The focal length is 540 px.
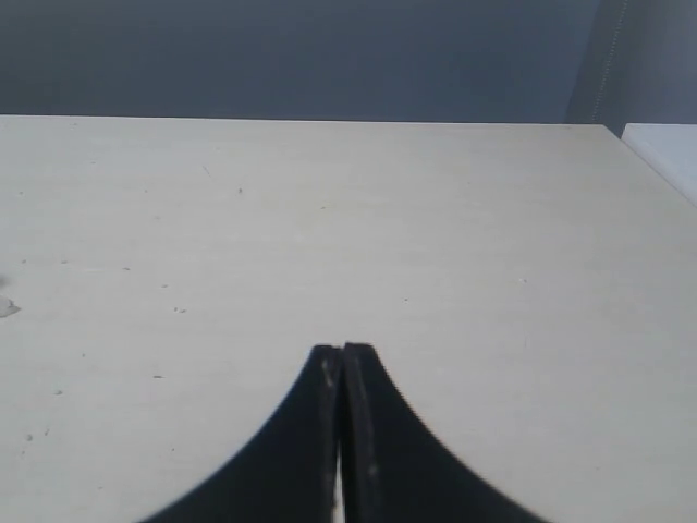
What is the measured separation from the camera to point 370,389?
0.307 feet

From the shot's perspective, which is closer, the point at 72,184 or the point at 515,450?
the point at 515,450

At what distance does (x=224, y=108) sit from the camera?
85.2 centimetres

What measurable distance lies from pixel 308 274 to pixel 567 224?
24.6 cm

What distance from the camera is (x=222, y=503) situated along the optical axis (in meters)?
0.061

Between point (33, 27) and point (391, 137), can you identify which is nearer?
point (391, 137)

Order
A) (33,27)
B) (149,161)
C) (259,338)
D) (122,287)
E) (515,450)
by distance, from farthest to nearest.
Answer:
(33,27)
(149,161)
(122,287)
(259,338)
(515,450)

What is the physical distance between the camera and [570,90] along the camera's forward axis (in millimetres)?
893

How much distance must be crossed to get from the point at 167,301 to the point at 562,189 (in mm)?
395

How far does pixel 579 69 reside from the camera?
875 mm

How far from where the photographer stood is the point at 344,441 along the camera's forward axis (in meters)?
0.096

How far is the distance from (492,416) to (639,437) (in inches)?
3.25

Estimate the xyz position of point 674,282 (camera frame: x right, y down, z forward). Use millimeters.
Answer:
(259, 34, 428)

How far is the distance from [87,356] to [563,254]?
0.369m

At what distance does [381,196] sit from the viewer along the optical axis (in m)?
0.524

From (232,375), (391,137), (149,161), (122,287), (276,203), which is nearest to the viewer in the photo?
(232,375)

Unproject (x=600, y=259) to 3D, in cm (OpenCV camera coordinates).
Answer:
(21.1, 1.7, 45.0)

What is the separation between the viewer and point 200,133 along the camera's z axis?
0.630 meters

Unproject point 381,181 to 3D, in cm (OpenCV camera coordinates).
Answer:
(3.5, -6.0, 55.1)

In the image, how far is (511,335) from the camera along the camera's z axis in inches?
14.70

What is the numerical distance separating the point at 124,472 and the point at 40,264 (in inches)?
8.33

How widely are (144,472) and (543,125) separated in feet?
1.959

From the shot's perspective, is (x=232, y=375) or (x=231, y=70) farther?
(x=231, y=70)
